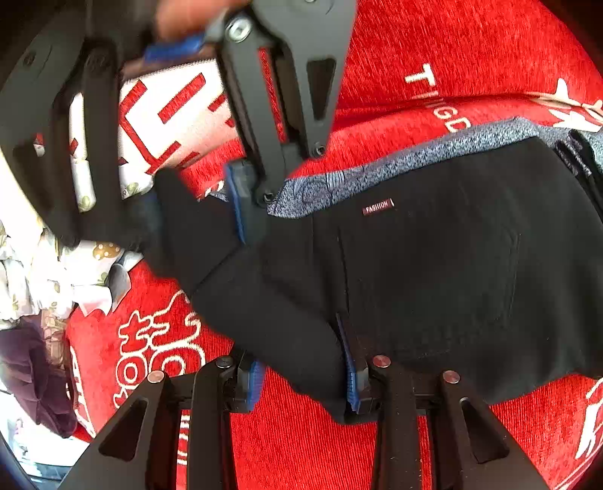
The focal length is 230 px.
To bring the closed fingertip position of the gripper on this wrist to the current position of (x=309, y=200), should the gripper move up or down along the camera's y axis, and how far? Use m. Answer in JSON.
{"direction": "up", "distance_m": 0.079}

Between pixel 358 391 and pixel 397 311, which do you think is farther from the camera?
pixel 397 311

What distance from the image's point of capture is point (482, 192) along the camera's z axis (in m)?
0.12

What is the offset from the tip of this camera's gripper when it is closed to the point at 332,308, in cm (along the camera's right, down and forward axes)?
(1.8, -0.2, 0.9)

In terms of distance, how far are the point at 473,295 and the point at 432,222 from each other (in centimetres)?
5.6

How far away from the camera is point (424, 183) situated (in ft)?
0.49

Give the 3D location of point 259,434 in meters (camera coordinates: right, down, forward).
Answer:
(-0.029, 0.120, 0.121)

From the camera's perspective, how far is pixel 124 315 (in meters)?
0.22

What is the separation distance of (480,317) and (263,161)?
0.14m

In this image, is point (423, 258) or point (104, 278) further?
point (104, 278)

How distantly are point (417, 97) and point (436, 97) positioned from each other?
0.89 inches

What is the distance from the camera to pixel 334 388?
90 mm

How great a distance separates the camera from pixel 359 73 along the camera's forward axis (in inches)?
6.75

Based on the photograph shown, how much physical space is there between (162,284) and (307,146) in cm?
21.5

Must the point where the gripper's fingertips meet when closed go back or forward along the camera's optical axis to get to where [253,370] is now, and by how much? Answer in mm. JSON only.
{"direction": "back", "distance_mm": 52}

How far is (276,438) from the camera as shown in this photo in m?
0.12

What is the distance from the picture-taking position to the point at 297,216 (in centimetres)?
18.0

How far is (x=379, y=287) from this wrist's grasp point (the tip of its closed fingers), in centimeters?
5.2

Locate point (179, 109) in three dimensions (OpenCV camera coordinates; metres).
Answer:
(-0.137, -0.162, 0.192)

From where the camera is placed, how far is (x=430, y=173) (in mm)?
149

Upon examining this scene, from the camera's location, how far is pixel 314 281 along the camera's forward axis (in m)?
0.15

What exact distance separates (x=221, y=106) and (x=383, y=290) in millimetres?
234

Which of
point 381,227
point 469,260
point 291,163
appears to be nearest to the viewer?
point 291,163

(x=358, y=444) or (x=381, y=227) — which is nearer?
(x=358, y=444)

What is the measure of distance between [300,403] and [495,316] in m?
0.13

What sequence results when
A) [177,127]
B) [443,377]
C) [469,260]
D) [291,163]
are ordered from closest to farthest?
1. [443,377]
2. [291,163]
3. [469,260]
4. [177,127]

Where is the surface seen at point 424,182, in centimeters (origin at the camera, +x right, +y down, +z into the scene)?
(9.0, -5.5, 14.9)
